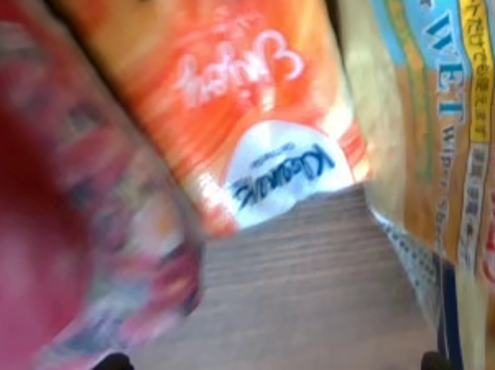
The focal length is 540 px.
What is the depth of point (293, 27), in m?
0.122
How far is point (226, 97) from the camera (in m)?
0.122
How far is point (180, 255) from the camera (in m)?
0.117
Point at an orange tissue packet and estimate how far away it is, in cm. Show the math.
Pixel: (214, 78)
Endpoints: (125, 101), (330, 25)
Apparent span = sqrt((330 - 125)^2 + (101 - 25)^2) = 219 px
Physical span ≈ 5.1 cm
Distance from the camera = focal length * physical span / apparent span = 540 * 5.1 / 219 = 12.6 cm
